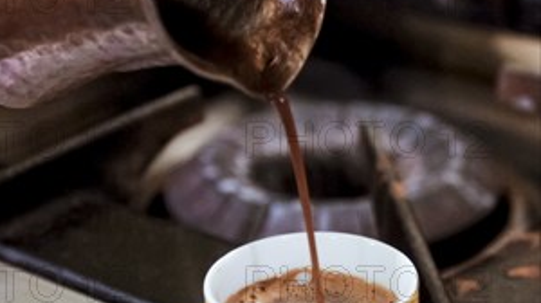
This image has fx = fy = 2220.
(1) Estimate the physical length of the stove burner at (x=338, y=174) from the picture.
a. 4.2 inches
b. 2.3 inches
Solution: a
